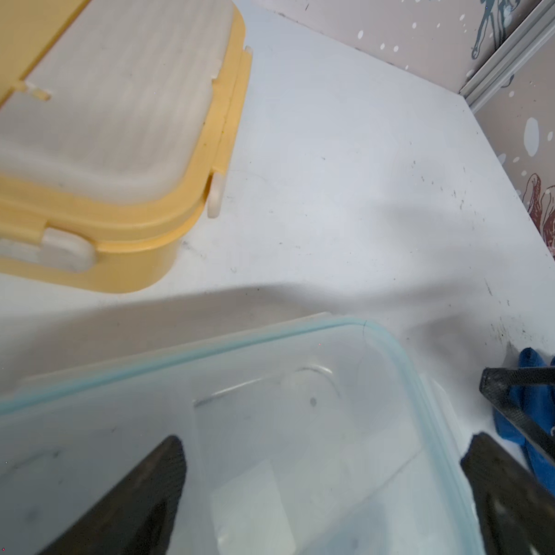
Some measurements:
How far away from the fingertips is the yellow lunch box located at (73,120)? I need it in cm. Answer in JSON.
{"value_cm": 13.4}
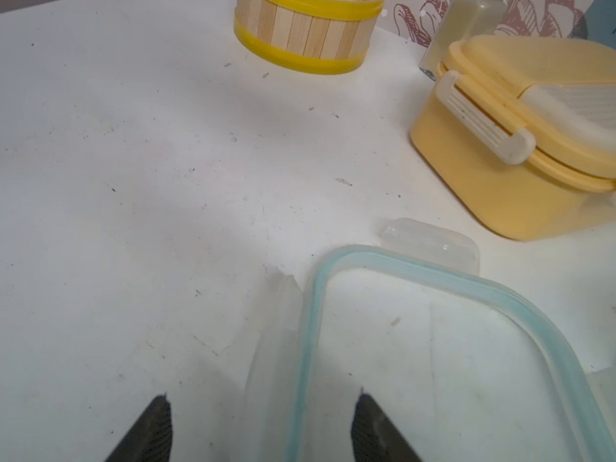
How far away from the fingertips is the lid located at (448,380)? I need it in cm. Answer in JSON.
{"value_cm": 12.9}
